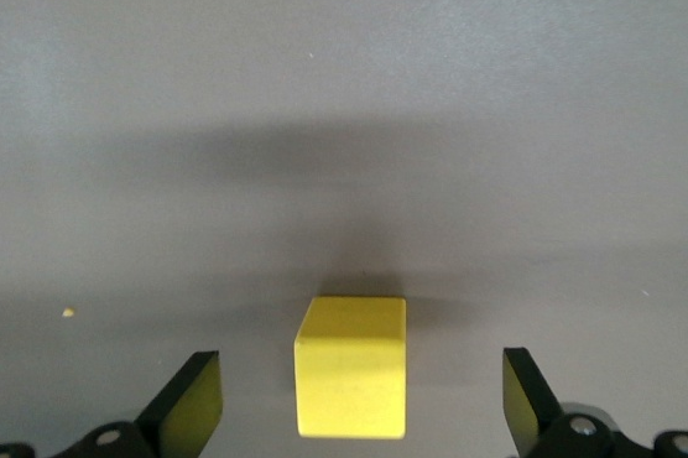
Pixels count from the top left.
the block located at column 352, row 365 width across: 4.9 cm
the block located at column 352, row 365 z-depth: 20.8 cm
